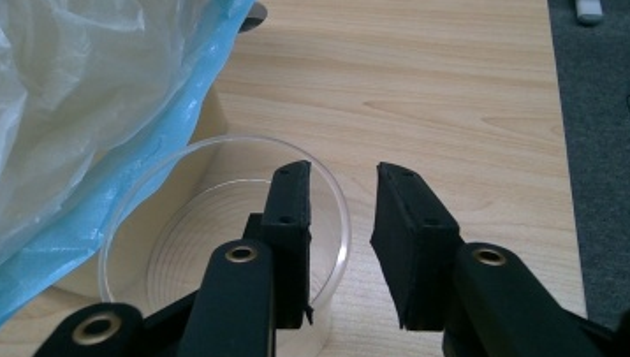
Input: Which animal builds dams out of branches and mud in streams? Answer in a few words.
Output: The beaver
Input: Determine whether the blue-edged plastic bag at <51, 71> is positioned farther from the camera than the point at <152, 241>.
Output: no
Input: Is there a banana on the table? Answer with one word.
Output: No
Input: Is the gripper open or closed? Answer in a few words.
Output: It is open.
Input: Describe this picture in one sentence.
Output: A black two-fingered gripper reaches over a clear plastic cup on a light wooden table, next to a whitish plastic bag with a blue edge.
